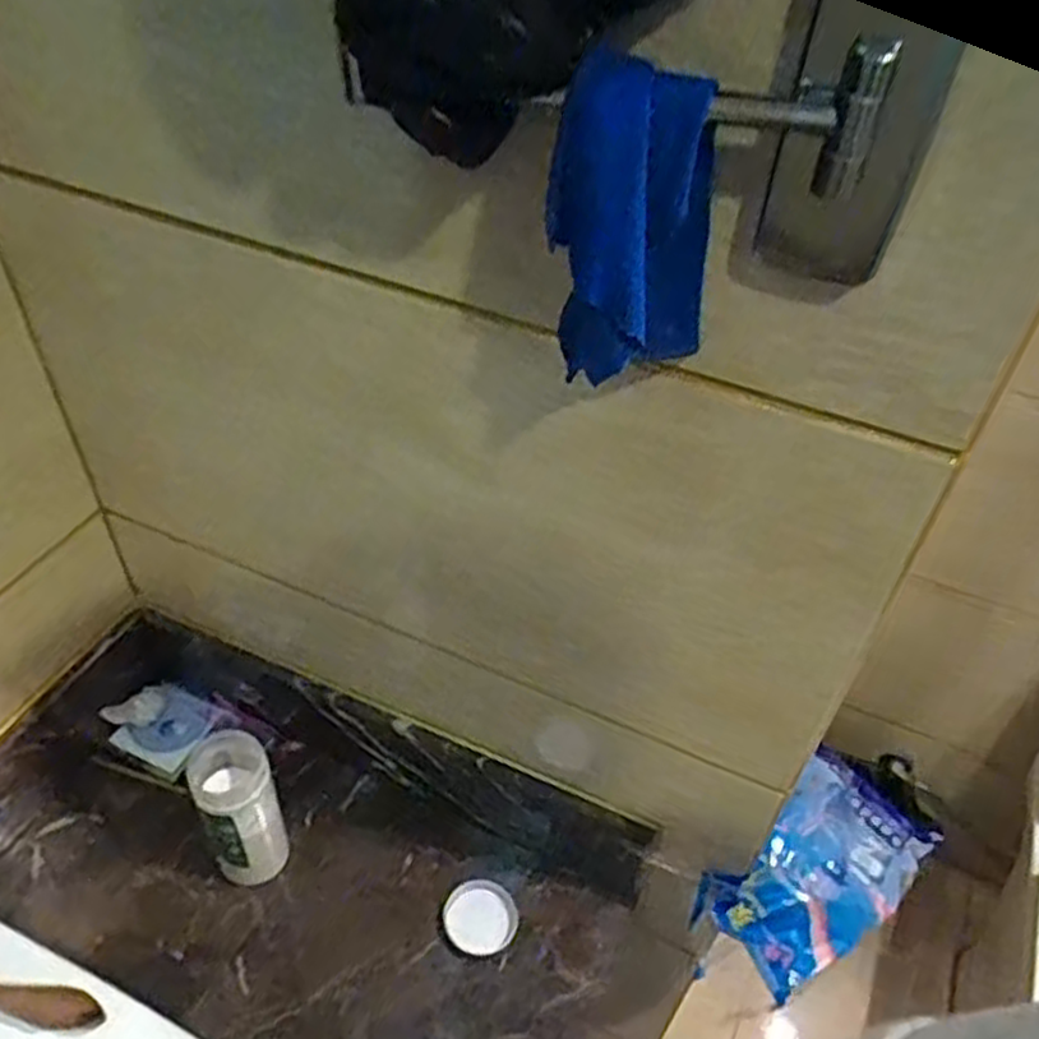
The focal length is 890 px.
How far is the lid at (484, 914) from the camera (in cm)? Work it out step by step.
Edge pixels: (479, 879), (479, 958)
Physical size ≈ 6.6 cm
Size in the image = 958 - 879 = 79 px
Depth = focal length · physical size / size in the image = 890 · 6.6 / 79 = 74.4 cm
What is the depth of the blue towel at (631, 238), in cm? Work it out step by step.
Edge pixels: (616, 51), (594, 387)
Physical size ≈ 14.3 cm
Size in the image = √((616 - 594)² + (387 - 51)²) = 337 px
Depth = focal length · physical size / size in the image = 890 · 14.3 / 337 = 37.8 cm
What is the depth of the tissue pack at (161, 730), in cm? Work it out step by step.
Edge pixels: (103, 707), (191, 754)
Physical size ≈ 9.4 cm
Size in the image = √((191 - 103)² + (754 - 707)²) = 100 px
Depth = focal length · physical size / size in the image = 890 · 9.4 / 100 = 83.7 cm
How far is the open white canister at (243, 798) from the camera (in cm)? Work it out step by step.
Edge pixels: (214, 731), (265, 883)
Physical size ≈ 13.0 cm
Size in the image = √((265 - 214)² + (883 - 731)²) = 160 px
Depth = focal length · physical size / size in the image = 890 · 13.0 / 160 = 72.3 cm
